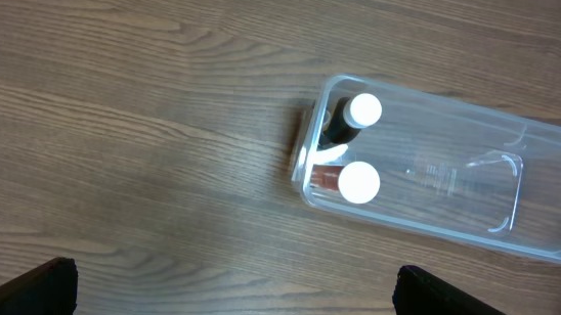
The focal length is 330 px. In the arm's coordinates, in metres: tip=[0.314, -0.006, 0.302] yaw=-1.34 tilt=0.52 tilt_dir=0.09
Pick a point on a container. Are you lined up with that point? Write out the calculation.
Container: pixel (464, 158)
Where the gripper would land: (212, 201)
Gap right in the image ≈ 0.323 m
Gap up in the image ≈ 0.057 m
Image right, in the arm's axes = (cos(yaw), sin(yaw)) = (cos(-1.34), sin(-1.34)) = (0.229, -0.973)
Image up, in the arm's axes = (-sin(yaw), cos(yaw)) = (0.973, 0.229)
Move = gap right · image right + gap up · image up = 0.323 · (0.229, -0.973) + 0.057 · (0.973, 0.229) = (0.129, -0.301) m
Goal = tip + move = (0.314, -0.006) + (0.129, -0.301) = (0.443, -0.307) m
Length of the move = √(0.129² + (-0.301)²) = 0.327 m
Lined up (within 0.02 m)? 0.327 ≥ 0.02, so no
